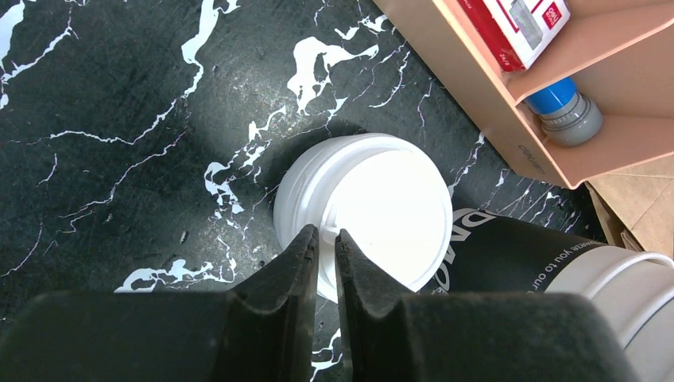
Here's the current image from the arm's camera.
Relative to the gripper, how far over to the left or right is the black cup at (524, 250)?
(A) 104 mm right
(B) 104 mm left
(A)
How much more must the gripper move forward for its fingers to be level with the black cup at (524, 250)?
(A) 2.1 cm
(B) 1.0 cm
(B)
